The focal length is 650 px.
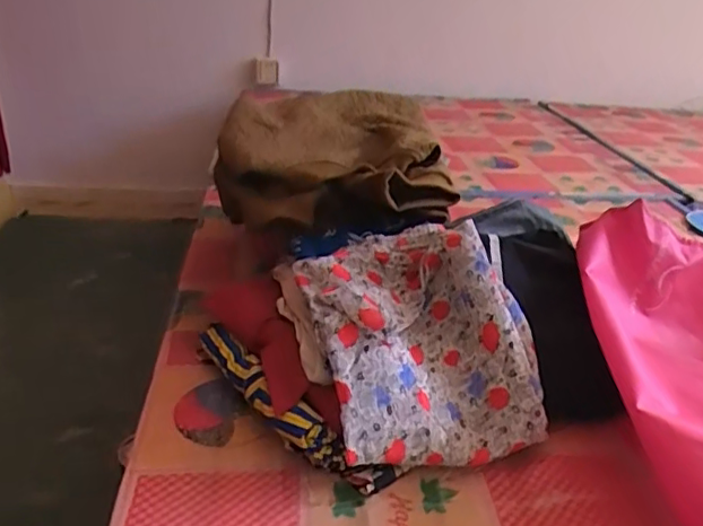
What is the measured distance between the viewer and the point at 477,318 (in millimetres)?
635

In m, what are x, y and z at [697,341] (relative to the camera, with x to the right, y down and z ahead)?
(0.375, 0.085, 0.706)

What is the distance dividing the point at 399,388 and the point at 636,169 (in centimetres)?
116.1

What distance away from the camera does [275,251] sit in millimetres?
879

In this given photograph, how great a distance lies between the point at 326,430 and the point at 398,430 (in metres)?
0.065

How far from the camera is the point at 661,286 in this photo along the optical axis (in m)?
0.703

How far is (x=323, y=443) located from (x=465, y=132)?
1.285m

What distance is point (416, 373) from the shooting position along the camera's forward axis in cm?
60.8

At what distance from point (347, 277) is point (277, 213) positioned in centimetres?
15.7

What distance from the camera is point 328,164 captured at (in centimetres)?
77.8

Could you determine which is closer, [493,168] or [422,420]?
[422,420]

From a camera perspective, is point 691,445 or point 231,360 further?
point 231,360

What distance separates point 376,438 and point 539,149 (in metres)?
1.216

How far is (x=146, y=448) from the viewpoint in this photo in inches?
23.99

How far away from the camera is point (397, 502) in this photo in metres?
0.573

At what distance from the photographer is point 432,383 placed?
617 millimetres

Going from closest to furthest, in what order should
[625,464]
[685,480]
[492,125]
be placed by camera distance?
[685,480], [625,464], [492,125]

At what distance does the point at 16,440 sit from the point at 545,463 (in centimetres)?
109.2

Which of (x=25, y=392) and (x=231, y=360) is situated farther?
(x=25, y=392)

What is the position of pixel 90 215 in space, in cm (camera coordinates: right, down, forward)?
(-90.9, -16.8, 227.5)

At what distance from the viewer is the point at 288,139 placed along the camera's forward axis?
0.819m

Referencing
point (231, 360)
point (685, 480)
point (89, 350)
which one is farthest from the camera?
point (89, 350)

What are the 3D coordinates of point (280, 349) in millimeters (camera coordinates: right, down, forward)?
(-71, 86, 652)
